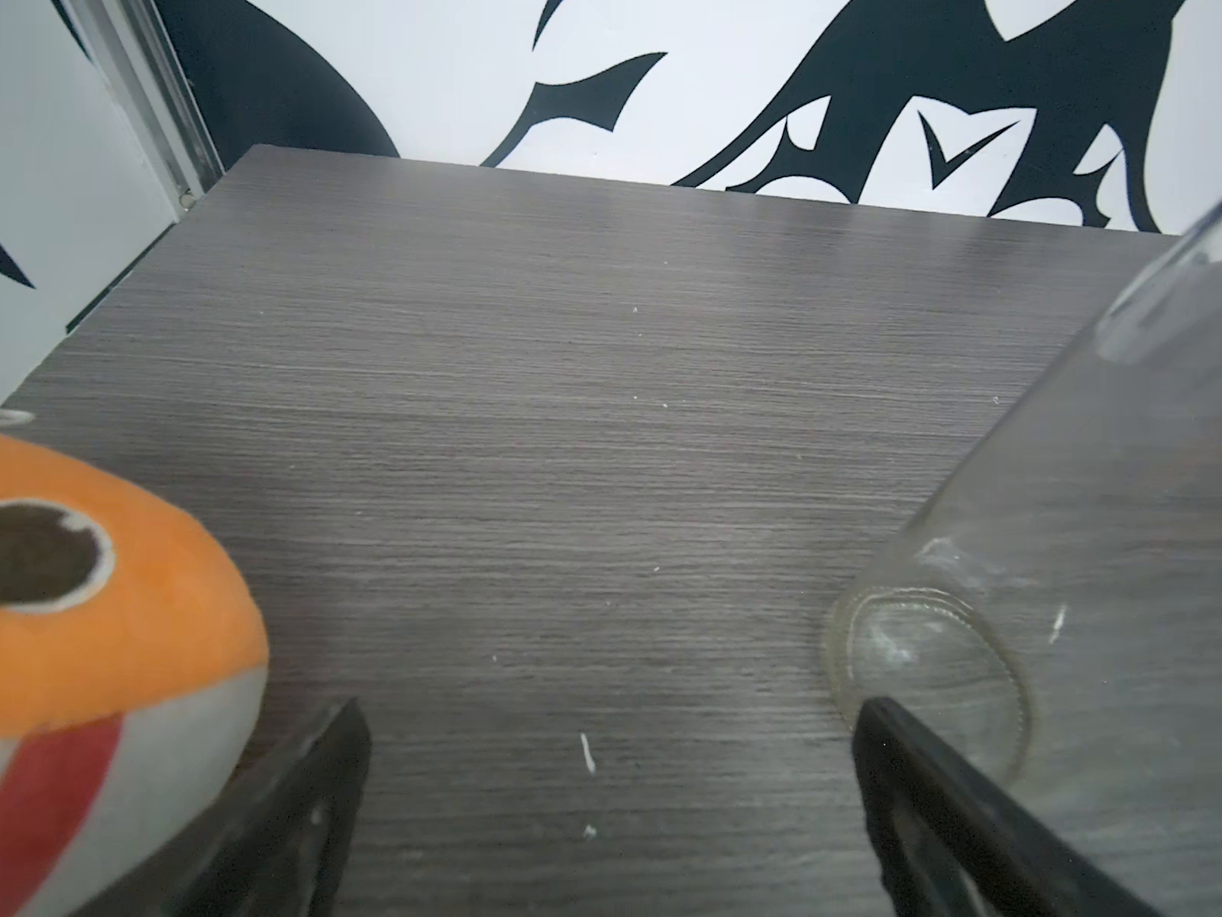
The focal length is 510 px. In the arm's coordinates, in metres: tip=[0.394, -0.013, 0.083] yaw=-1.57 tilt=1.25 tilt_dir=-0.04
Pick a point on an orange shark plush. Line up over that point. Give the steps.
Orange shark plush: pixel (60, 638)
Where the gripper would land: (577, 817)
Gap right in the image ≈ -0.096 m
Gap up in the image ≈ 0.009 m
Image right, in the arm's axes = (cos(yaw), sin(yaw)) = (cos(-1.57), sin(-1.57)) = (0.001, -1.000)
Image up, in the arm's axes = (-sin(yaw), cos(yaw)) = (1.000, 0.001)
Move = gap right × image right + gap up × image up = -0.096 × (0.001, -1.000) + 0.009 × (1.000, 0.001) = (0.009, 0.096) m
Target = tip + move = (0.394, -0.013) + (0.009, 0.096) = (0.403, 0.083) m
Distance to move = √(0.009² + 0.096²) = 0.096 m
Lined up already (within 0.02 m)? 0.096 ≥ 0.02, so no
